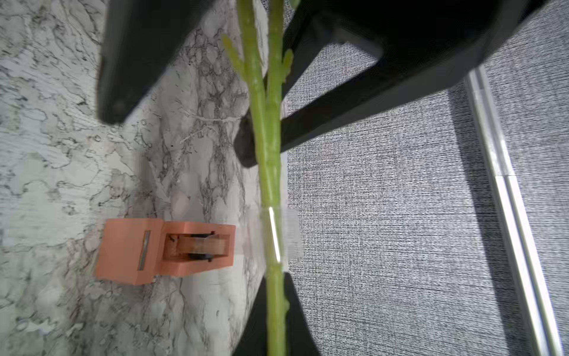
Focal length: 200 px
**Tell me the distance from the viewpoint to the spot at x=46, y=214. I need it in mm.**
Somewhere near 142 millimetres.

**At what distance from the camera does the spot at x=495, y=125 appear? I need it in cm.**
I'd estimate 42.2 centimetres.

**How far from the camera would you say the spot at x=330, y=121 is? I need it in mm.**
That's 69 millimetres.

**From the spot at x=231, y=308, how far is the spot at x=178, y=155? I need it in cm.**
Approximately 23.1 centimetres.

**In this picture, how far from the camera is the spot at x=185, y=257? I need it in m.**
Around 0.190 metres.

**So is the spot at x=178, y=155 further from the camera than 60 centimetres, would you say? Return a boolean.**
false

